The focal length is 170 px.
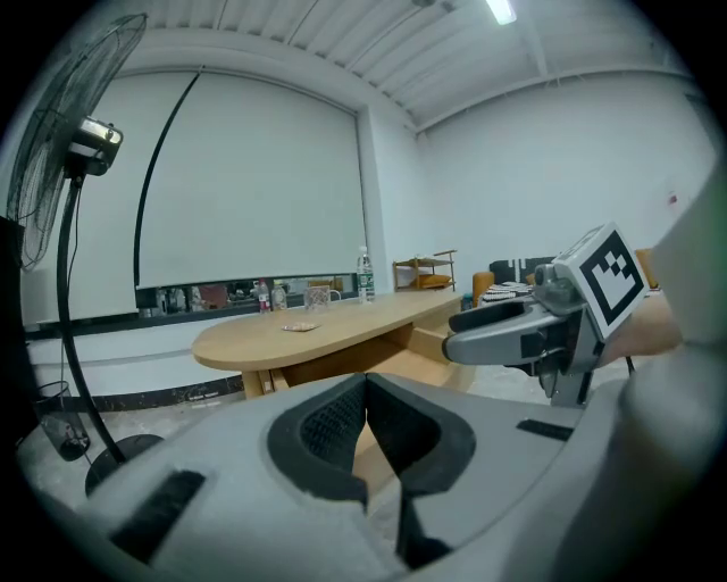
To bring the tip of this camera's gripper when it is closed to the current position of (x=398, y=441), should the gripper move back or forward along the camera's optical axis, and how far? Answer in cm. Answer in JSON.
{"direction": "back", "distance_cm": 3.9}

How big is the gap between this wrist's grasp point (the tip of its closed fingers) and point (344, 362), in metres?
0.324

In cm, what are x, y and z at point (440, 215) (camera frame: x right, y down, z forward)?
(104.3, -104.0, 213.6)

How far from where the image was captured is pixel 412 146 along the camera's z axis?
1.993m

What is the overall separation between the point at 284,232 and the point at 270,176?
0.458 m

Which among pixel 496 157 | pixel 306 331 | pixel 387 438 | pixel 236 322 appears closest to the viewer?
pixel 387 438

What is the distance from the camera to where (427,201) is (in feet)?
6.894

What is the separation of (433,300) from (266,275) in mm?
1046

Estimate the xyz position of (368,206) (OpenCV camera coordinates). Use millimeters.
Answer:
(43, -853, 1622)

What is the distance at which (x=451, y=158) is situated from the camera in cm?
187.5

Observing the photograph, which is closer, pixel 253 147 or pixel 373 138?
pixel 253 147

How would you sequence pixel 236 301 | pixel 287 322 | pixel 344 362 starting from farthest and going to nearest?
pixel 236 301
pixel 287 322
pixel 344 362

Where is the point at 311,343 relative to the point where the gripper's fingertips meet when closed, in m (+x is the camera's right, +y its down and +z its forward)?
(-0.093, 0.033, 0.155)

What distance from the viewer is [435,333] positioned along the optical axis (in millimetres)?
395

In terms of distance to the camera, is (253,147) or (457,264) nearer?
(253,147)

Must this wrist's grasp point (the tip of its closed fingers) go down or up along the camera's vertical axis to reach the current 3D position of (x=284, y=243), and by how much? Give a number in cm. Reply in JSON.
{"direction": "up", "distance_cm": 39.6}

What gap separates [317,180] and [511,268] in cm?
211.4

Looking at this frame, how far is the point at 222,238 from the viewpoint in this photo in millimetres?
879

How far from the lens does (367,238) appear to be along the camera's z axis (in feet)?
5.496

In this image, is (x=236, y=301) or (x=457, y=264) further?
(x=457, y=264)

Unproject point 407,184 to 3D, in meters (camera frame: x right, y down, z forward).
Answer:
(0.506, -1.253, 1.802)

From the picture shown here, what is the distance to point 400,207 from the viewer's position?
1698 mm

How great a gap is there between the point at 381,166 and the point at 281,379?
1.944m

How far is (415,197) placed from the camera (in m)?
1.894

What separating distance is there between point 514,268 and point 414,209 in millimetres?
1293

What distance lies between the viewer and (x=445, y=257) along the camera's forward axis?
205.9cm

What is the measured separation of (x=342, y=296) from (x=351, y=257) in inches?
15.58
